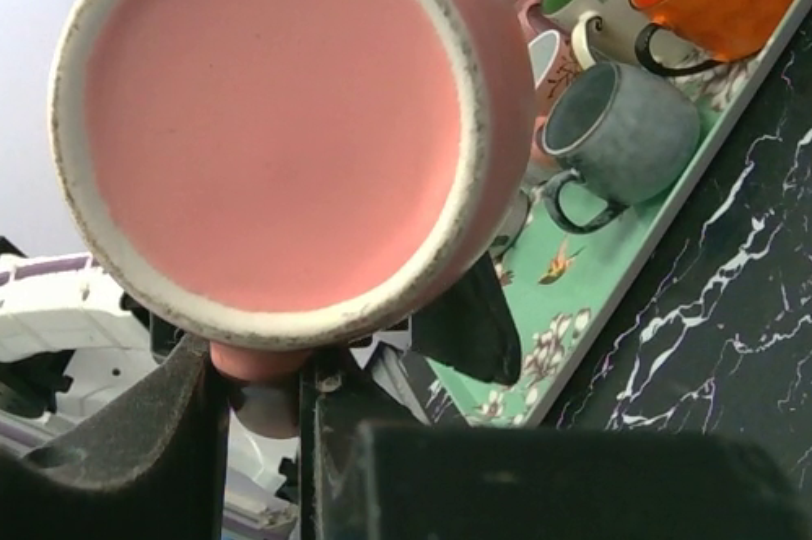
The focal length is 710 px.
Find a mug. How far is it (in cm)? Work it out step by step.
Position in the image: (620, 129)
Edge pixels: (547, 208), (670, 85)
Size in the image = √((670 - 547)² + (208 - 85)²) = 174 px
Physical size ≈ 11.8 cm
Depth = focal length · physical size / size in the image = 710 · 11.8 / 174 = 48.1 cm
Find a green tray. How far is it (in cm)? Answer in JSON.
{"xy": [563, 295], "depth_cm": 58.6}
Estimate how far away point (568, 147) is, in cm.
50.9
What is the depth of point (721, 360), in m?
0.413
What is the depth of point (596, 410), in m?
0.491
